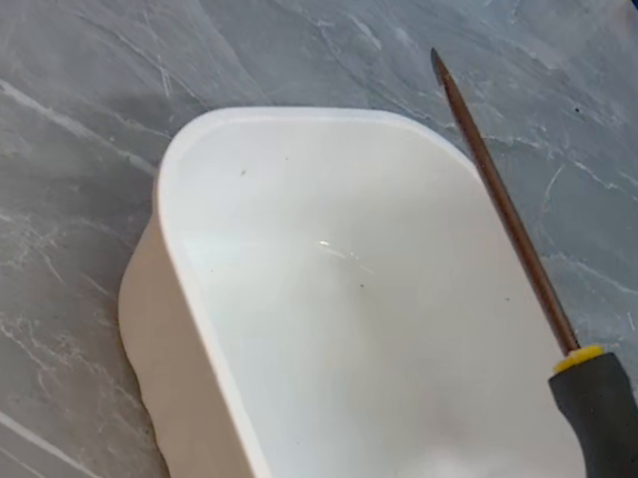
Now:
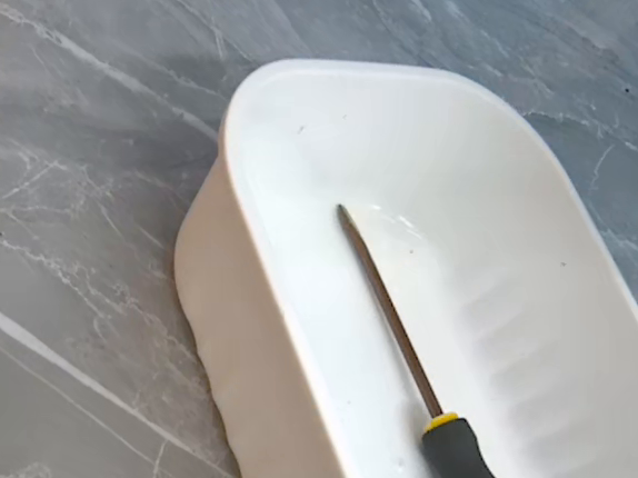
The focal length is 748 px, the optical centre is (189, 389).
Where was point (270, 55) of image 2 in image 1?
[216, 94]
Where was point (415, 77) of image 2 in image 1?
[353, 118]
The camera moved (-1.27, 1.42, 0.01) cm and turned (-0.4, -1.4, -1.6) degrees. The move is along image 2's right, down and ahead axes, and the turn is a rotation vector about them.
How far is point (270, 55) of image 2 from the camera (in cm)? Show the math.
In image 1: (216, 94)
Lens distortion: small, but non-square pixels can throw off triangulation
Depth by eye ≈ 35.6 cm
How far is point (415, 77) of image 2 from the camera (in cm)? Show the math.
In image 1: (353, 118)
Lens distortion: small, but non-square pixels can throw off triangulation
Depth by eye ≈ 28.1 cm
